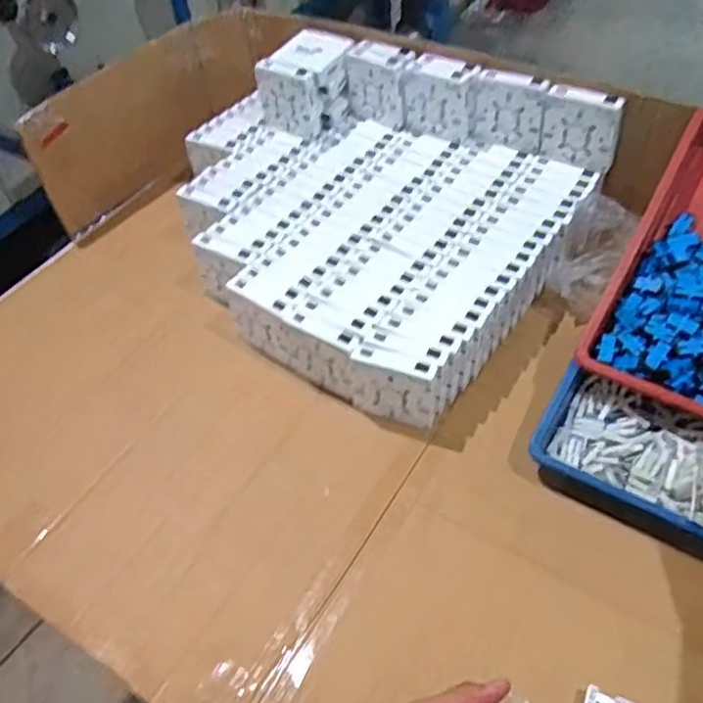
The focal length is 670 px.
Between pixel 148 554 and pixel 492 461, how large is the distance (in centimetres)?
34.5

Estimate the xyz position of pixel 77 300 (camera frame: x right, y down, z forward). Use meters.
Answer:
(-0.350, -0.066, 0.855)

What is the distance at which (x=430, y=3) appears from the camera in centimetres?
225.8

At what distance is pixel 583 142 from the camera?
80.0cm

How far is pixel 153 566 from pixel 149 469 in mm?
109

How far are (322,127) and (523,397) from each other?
469 millimetres

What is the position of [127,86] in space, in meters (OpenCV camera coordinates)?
(-0.314, -0.372, 0.939)

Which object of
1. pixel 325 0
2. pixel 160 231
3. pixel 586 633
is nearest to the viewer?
pixel 586 633

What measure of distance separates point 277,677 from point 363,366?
28.5cm

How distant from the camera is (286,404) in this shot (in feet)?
2.472

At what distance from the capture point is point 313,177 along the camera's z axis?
0.861 metres

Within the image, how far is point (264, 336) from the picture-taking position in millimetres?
752

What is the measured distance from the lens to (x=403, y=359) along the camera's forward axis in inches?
25.68

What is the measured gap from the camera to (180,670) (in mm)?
554

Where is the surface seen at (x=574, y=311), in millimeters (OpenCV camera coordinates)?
(261, -47, 784)

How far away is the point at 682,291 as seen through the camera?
663 mm

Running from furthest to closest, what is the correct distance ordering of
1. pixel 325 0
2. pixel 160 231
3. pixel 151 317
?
pixel 325 0
pixel 160 231
pixel 151 317

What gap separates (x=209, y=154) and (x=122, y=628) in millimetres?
638

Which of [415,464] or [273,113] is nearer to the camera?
[415,464]

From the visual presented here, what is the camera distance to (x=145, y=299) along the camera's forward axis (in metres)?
0.847

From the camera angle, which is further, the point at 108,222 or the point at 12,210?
the point at 12,210

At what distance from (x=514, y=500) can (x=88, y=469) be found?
1.421 ft

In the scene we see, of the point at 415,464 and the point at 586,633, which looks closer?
the point at 586,633
